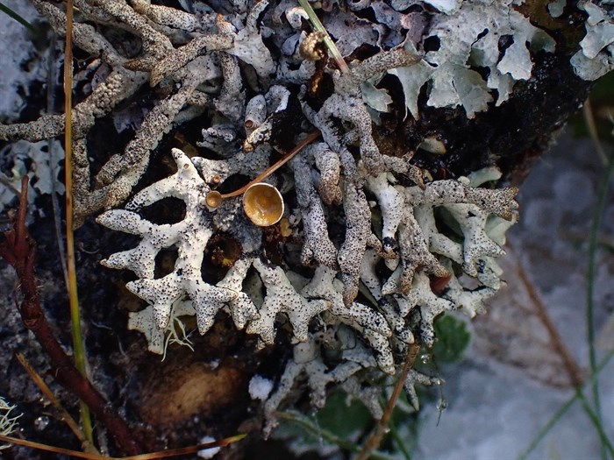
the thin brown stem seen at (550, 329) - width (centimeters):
0.1
